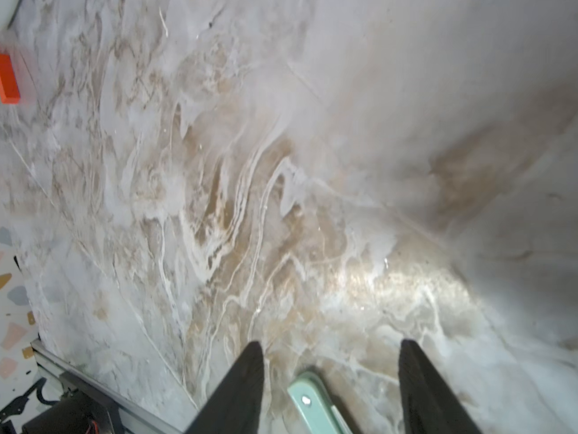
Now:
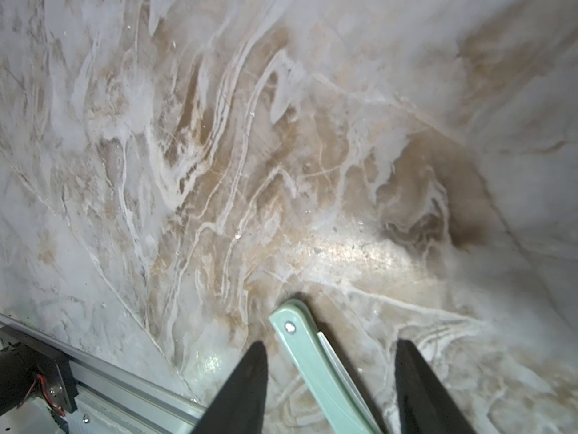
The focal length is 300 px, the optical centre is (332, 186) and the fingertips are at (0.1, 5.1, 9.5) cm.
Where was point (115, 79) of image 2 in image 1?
[154, 170]
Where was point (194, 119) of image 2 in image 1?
[219, 208]
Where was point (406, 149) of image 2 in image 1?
[395, 247]
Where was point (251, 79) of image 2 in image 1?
[263, 179]
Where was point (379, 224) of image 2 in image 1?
[378, 311]
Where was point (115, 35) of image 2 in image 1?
[154, 136]
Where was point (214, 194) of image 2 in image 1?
[237, 272]
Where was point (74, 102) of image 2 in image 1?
[122, 186]
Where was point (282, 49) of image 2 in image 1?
[286, 156]
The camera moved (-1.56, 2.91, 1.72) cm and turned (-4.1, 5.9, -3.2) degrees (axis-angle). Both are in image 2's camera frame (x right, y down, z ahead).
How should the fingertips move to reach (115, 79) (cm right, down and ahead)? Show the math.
In image 1: (154, 170)
Lens distortion: small, but non-square pixels can throw off triangulation
Estimated depth ~ 19.2 cm
Right of the camera ~ -13.9 cm
Down from the camera ~ -6.4 cm
From the fingertips = (right, down, depth) - fingertips = (-13.9, -6.4, 19.2) - (0.1, 5.1, 9.5) = (-14.0, -11.5, 9.7) cm
If I closed now, would that point be between the fingertips? no
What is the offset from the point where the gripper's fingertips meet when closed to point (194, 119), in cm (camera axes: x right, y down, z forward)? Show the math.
In image 1: (219, 208)
Lens distortion: small, but non-square pixels can throw off triangulation
Estimated depth ~ 16.6 cm
Right of the camera ~ -7.6 cm
Down from the camera ~ -3.5 cm
From the fingertips = (right, down, depth) - fingertips = (-7.6, -3.5, 16.6) - (0.1, 5.1, 9.5) = (-7.7, -8.6, 7.1) cm
If I closed now, would that point be between the fingertips? no
